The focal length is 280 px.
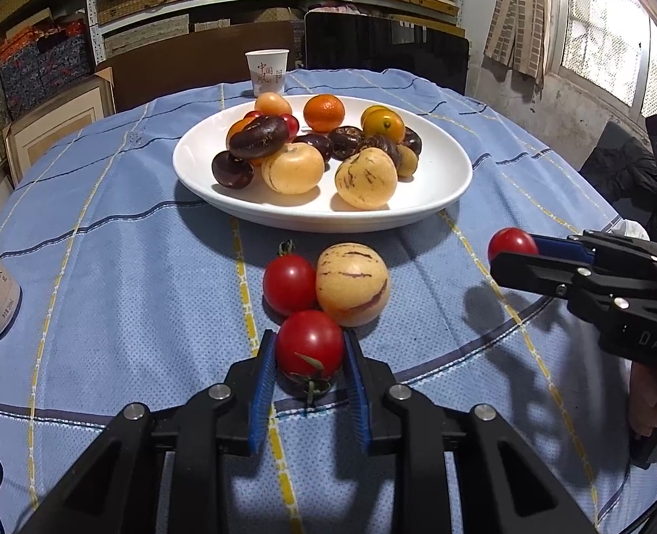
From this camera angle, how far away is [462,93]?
1359 mm

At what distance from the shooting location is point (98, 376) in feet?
0.355

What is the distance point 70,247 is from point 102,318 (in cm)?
10.0

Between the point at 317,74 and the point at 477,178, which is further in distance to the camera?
the point at 317,74

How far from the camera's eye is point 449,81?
4.237ft

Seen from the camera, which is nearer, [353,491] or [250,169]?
[353,491]

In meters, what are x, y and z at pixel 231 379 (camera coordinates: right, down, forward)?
(-0.032, 0.038, 0.086)

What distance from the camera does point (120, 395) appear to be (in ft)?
0.344

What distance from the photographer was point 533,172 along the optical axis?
29.3cm

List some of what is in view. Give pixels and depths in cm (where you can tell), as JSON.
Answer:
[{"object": "striped yellow melon", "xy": [352, 282], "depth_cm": 12.2}, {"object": "paper cup", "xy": [266, 71], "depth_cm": 37.3}, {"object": "white plate", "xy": [442, 186]}, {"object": "red tomato", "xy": [307, 341], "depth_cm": 10.4}]

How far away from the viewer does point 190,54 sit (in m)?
0.843

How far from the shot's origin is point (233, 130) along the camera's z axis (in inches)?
7.77

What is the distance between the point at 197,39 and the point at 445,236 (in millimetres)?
1286

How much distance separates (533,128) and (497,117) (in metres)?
1.164

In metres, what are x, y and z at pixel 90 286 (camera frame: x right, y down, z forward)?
(-0.164, 0.013, 0.145)

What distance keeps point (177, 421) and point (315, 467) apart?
0.214ft

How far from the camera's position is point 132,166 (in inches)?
9.81

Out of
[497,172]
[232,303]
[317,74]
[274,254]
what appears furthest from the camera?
[317,74]
